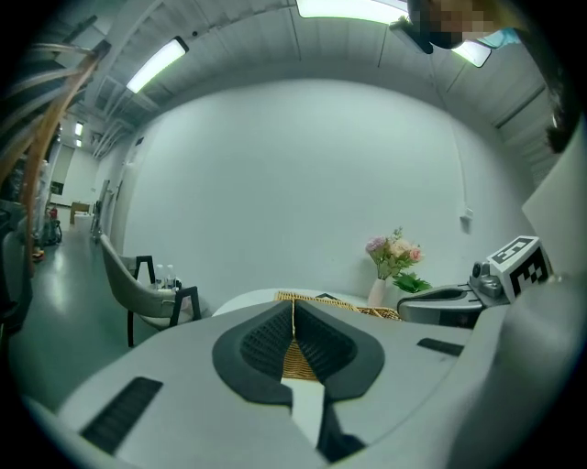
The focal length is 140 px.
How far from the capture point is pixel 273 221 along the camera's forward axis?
738 mm

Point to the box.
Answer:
(315, 299)

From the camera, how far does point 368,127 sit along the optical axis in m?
0.678

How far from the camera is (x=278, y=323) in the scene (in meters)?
0.085

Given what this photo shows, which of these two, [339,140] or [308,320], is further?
[339,140]

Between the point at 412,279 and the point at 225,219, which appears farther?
the point at 225,219

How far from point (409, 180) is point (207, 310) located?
1494mm

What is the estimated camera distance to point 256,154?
0.795m

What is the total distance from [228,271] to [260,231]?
31.5 centimetres

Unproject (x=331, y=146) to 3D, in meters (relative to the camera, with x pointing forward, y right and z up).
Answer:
(0.711, 0.223, 0.508)

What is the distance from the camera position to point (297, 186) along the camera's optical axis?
0.728 metres

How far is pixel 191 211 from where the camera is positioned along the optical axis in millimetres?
868

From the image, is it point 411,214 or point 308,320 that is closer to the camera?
point 308,320

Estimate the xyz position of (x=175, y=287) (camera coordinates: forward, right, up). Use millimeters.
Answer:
(638, -683, -313)

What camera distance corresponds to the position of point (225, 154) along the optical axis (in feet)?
2.773

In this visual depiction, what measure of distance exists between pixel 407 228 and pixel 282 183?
2.379 ft

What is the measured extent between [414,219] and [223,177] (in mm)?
1174

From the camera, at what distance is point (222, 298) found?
770 millimetres
